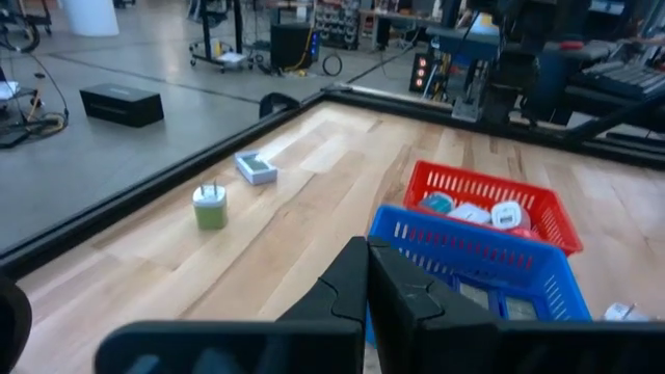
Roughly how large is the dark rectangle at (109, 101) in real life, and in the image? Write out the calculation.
Real span ≈ 62.2 cm
Opposite edges: (81, 96), (162, 113)
Apparent span = √((162 - 81)² + (113 - 96)²) = 83 px
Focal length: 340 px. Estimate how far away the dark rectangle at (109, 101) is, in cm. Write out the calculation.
Depth = focal length · real span / apparent span = 340 · 62.2 / 83 = 254.8 cm
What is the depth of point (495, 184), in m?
0.377
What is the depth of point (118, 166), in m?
2.022
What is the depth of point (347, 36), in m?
5.007
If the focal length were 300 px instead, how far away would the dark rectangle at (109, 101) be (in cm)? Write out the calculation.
Depth = focal length · real span / apparent span = 300 · 62.2 / 83 = 224.8 cm
